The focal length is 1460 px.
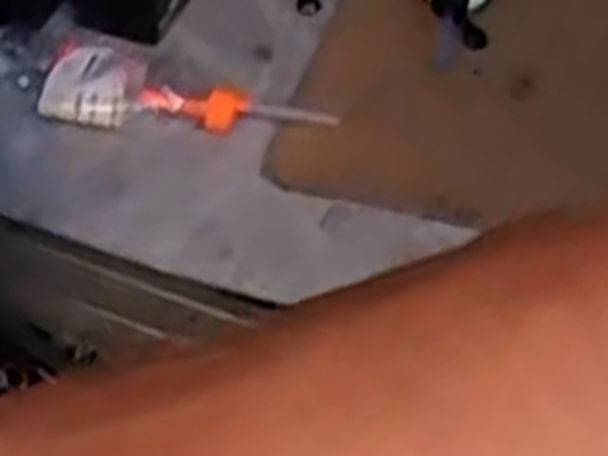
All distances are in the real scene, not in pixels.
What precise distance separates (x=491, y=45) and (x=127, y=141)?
0.319m

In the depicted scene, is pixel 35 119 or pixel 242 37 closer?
pixel 35 119

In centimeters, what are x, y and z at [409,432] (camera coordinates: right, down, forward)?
(1.2, 2.4, 17.1)

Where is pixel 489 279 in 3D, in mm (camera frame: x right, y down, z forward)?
(23, 7, 185)

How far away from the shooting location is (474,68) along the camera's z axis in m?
1.211

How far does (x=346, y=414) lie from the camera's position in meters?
0.174

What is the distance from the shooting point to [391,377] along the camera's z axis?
177mm

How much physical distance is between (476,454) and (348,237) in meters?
0.880

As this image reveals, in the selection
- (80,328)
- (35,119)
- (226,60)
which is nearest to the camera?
(80,328)

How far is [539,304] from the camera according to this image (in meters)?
0.180

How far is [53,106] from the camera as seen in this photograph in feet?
3.540

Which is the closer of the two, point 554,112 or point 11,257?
point 11,257

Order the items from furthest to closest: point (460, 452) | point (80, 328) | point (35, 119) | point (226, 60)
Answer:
point (226, 60) > point (35, 119) > point (80, 328) > point (460, 452)

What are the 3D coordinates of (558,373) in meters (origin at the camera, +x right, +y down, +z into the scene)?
(0.030, 0.017, 0.173)

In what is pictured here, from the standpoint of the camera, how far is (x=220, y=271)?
102.2 cm

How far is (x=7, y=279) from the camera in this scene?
982mm

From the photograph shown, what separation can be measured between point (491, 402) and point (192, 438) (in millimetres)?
35

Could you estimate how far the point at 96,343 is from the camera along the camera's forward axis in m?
0.965

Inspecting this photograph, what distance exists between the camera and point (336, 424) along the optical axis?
173 mm

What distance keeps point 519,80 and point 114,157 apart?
1.108ft

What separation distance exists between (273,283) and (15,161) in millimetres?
225

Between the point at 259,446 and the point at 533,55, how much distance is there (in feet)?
3.362

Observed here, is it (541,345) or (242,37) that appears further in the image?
(242,37)
